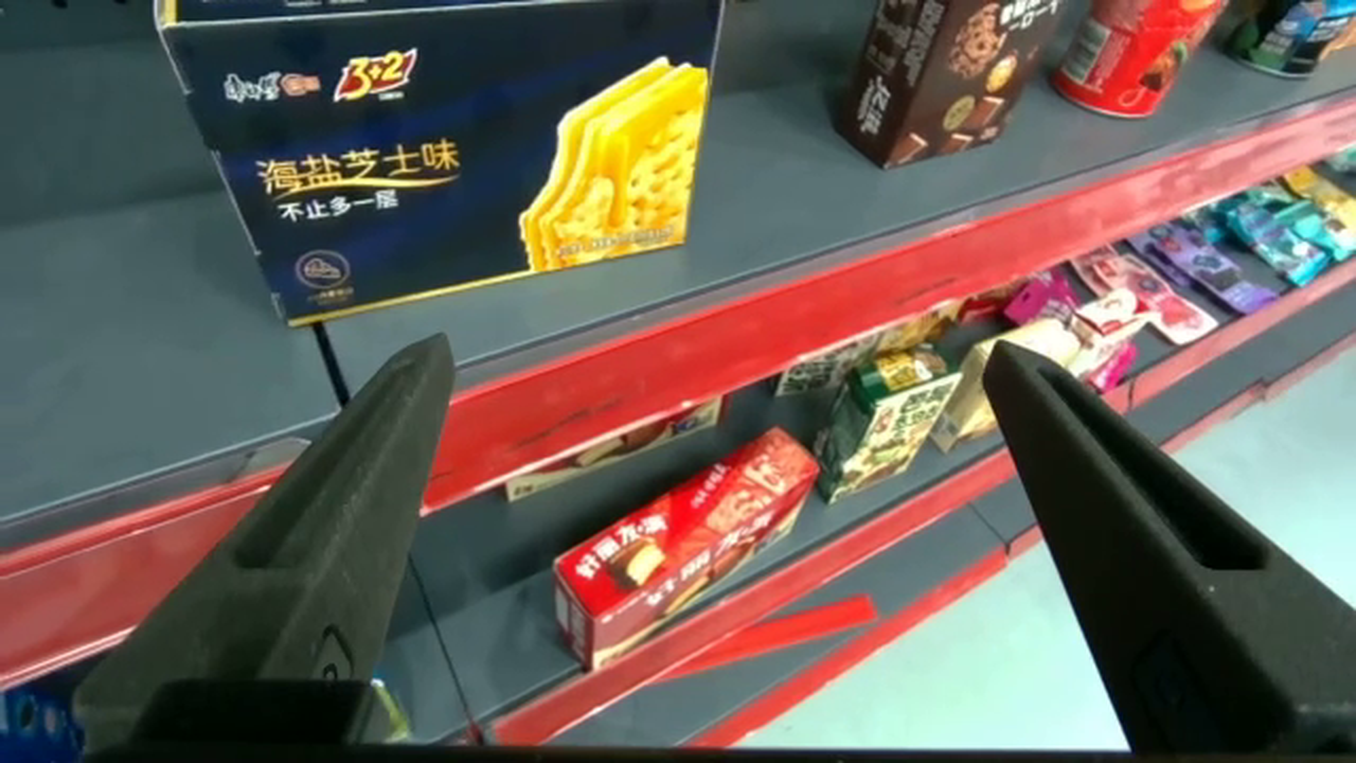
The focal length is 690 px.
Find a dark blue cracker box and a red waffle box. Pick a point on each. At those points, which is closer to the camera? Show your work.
Dark blue cracker box: pixel (454, 138), depth ≈ 22.0 cm
Red waffle box: pixel (638, 571), depth ≈ 52.6 cm
Comparison: 22.0 < 52.6
Closer: dark blue cracker box
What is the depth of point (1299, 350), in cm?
131.8
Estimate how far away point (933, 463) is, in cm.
73.7
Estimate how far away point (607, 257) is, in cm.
28.6
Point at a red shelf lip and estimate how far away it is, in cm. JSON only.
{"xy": [543, 412], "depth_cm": 25.9}
